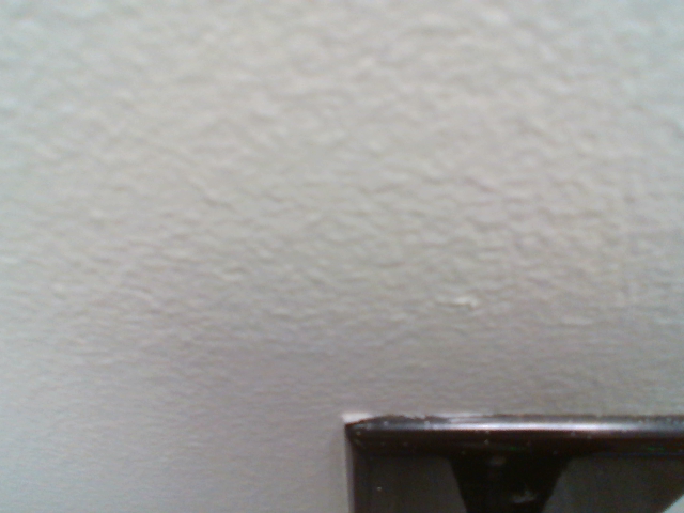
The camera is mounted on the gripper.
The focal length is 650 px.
<question>In the actual world, the surface at (x=405, y=260) is how far from the surface at (x=356, y=119)? Tell me briefly.</question>
<answer>Approximately 1.9 cm.</answer>
<question>Quick one: how much further out is the surface at (x=242, y=339) than the surface at (x=328, y=148)? Tell me briefly.</question>
<answer>It's 2.3 cm deeper.</answer>
<question>Under 15 cm from the camera, the surface at (x=364, y=328)? Return a boolean.</question>
<answer>True</answer>
<question>The surface at (x=152, y=358) is how far from the camera? Tell me briefly.</question>
<answer>Its depth is about 8.6 cm.</answer>
<question>How far away from the viewer does the surface at (x=356, y=119) sit? Tell me briefly.</question>
<answer>It's about 5.8 cm away.</answer>
<question>How far does the surface at (x=463, y=277) lie from the point of view of this shot? Tell me briefly.</question>
<answer>7.3 cm.</answer>
